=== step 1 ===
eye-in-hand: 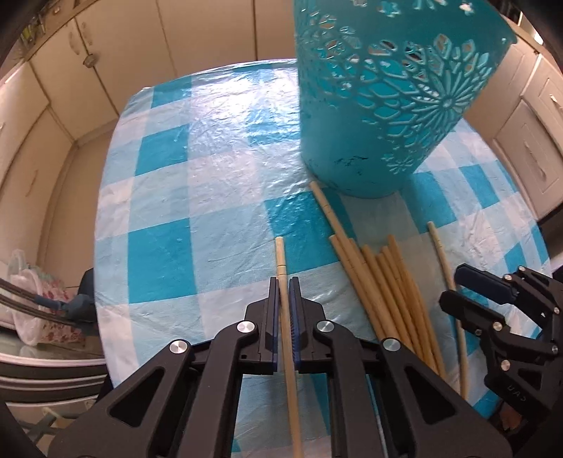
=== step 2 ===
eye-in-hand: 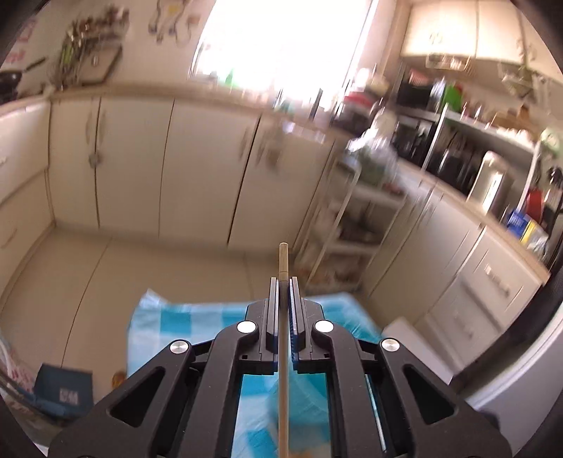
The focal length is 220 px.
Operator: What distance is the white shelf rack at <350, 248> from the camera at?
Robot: 97.7 cm
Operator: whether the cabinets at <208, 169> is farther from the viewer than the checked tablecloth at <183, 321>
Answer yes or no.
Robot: yes
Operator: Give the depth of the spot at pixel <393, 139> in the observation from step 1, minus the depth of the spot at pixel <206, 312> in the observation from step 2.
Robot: -25.7 cm
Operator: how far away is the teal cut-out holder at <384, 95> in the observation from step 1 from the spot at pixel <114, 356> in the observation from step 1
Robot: 22.5 cm
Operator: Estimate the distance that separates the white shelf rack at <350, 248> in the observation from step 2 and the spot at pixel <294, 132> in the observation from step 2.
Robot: 57.8 cm
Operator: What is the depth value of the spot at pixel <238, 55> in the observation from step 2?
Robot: 104.5 cm
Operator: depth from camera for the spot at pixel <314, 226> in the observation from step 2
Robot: 104.2 cm
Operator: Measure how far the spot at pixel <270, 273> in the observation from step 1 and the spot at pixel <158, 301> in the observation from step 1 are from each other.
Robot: 7.7 cm
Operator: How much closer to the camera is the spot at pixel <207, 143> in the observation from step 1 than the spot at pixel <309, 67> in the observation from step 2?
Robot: 101.4 cm
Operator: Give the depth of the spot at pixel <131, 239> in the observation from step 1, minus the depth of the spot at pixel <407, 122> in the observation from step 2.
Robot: -95.5 cm
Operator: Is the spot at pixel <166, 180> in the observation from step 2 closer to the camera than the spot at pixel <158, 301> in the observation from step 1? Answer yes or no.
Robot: no
